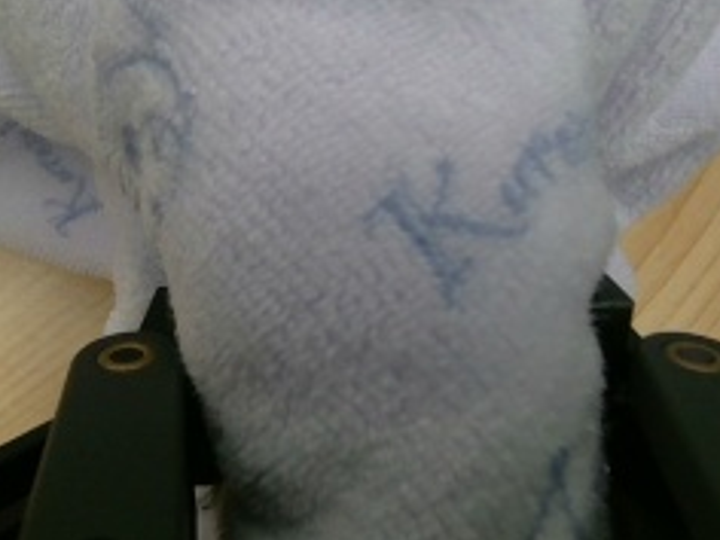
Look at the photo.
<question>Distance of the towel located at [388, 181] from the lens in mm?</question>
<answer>It's about 66 millimeters away.</answer>
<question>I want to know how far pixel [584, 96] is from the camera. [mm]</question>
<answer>Somewhere near 74 millimeters.</answer>
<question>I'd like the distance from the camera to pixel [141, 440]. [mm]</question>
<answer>Close to 63 millimeters.</answer>
